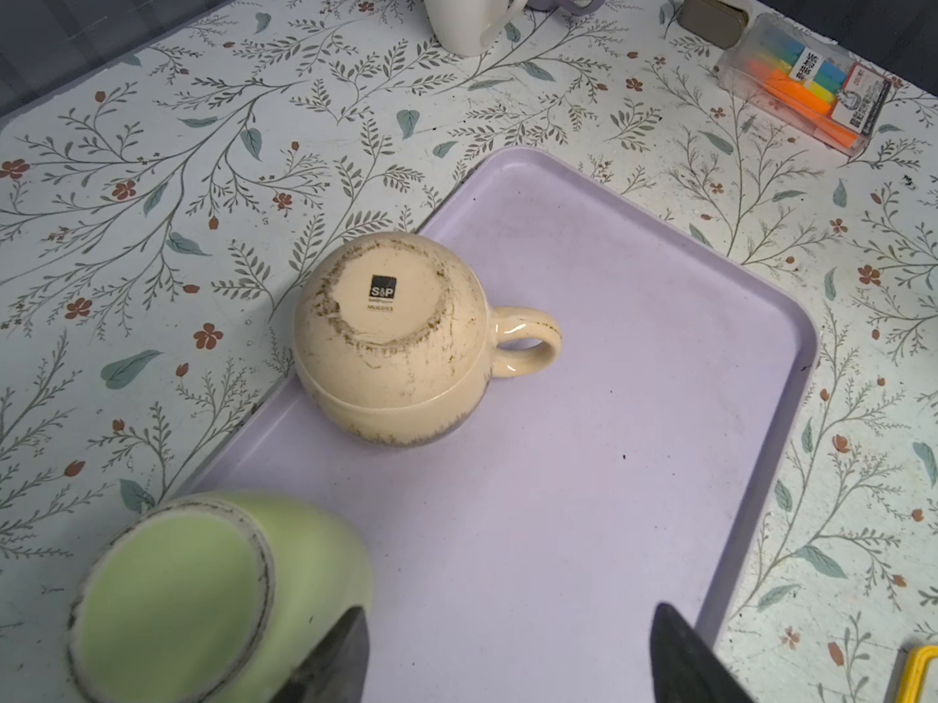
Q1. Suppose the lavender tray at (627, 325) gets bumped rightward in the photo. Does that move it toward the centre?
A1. no

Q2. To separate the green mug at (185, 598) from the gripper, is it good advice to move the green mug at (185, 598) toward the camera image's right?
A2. no

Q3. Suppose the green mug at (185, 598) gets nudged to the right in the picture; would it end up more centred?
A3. yes

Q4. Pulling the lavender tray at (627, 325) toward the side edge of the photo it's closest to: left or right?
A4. right

